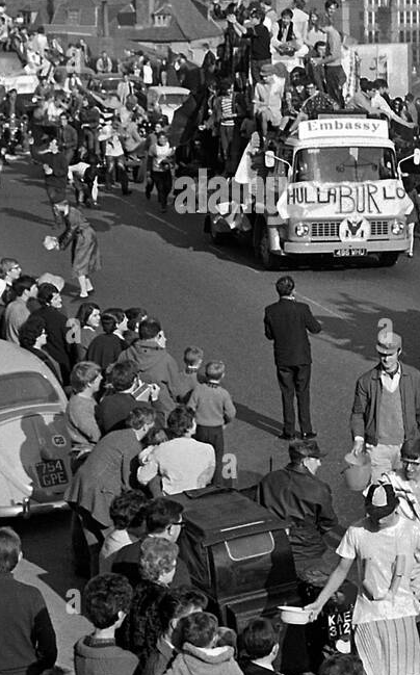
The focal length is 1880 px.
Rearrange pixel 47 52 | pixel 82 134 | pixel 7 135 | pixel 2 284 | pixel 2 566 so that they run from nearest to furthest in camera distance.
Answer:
1. pixel 2 566
2. pixel 2 284
3. pixel 82 134
4. pixel 7 135
5. pixel 47 52

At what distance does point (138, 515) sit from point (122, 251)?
1865 centimetres

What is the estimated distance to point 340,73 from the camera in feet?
93.4

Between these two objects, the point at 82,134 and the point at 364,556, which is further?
the point at 82,134

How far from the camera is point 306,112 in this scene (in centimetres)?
2770

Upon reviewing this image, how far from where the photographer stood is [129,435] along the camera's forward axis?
12616 mm

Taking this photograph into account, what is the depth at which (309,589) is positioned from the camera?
1116 cm

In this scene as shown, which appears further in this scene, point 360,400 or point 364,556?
point 360,400

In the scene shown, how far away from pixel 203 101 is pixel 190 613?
22.8 meters

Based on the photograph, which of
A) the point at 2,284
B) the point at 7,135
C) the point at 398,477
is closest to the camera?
the point at 398,477

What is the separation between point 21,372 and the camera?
15.2m

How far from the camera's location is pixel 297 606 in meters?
11.0

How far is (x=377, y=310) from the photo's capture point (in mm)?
23505

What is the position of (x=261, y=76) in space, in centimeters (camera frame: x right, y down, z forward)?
(79, -398, 2852)

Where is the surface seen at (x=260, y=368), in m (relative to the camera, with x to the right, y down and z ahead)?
(0.54, 0.33, 20.19)

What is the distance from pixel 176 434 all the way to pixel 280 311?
4.51 meters

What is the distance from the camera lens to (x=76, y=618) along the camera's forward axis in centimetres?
1272

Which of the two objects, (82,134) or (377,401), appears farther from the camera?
(82,134)

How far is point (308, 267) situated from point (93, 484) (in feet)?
48.3

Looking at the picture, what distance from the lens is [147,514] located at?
10.4 metres

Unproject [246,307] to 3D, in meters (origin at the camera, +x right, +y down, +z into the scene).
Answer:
(0.47, -0.39, 23.96)

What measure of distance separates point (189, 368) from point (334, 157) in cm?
1232

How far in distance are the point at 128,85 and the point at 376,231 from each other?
16.2 metres
